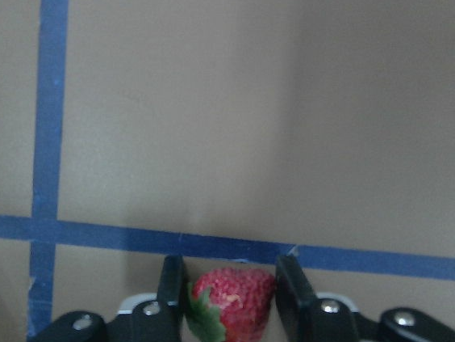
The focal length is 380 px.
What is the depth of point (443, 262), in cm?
15.4
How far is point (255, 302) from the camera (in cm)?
13.0
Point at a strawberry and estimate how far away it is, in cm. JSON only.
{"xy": [230, 298], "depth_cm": 12.8}
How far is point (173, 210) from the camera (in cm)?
14.7
